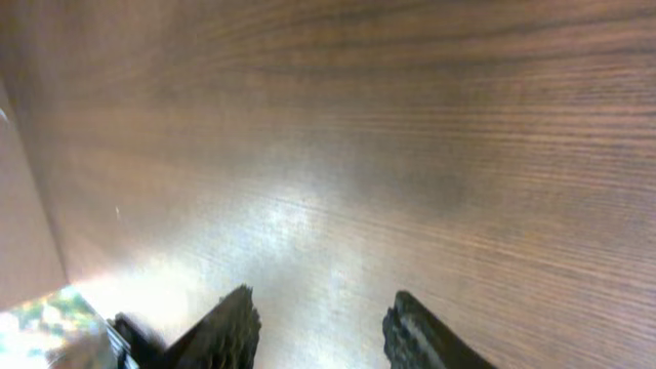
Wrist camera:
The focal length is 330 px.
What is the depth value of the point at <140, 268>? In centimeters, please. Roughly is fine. 40 centimeters from the camera.
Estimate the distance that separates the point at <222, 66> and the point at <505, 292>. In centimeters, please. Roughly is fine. Approximately 19 centimeters.
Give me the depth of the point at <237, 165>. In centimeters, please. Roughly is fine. It's about 22 centimeters away.
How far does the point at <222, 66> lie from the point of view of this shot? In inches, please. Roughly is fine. It's roughly 8 inches from the lens.
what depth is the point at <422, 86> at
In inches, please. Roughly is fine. Approximately 5 inches.
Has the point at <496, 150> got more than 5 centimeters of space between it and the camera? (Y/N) Y
